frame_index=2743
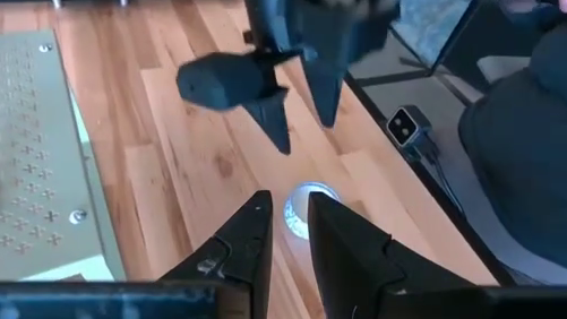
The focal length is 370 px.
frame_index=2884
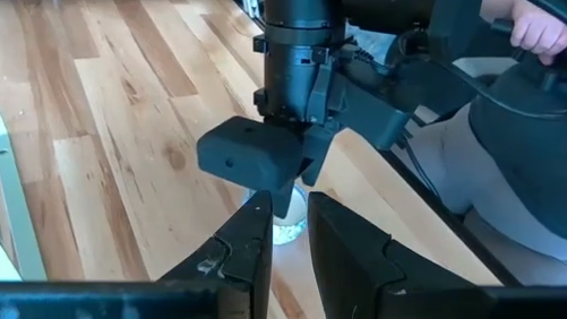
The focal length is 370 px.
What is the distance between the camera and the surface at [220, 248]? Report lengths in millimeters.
69 millimetres
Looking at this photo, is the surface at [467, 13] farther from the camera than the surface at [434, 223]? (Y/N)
N
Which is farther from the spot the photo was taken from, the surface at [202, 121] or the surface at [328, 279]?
the surface at [202, 121]
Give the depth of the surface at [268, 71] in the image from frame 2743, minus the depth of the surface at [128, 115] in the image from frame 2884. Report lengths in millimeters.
-142 millimetres
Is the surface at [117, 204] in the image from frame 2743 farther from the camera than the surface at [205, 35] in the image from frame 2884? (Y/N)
N
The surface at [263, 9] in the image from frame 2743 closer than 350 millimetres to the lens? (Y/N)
Y
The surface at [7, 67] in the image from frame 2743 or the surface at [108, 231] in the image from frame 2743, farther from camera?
the surface at [108, 231] in the image from frame 2743
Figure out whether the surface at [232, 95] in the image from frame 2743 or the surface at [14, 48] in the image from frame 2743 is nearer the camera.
the surface at [232, 95] in the image from frame 2743
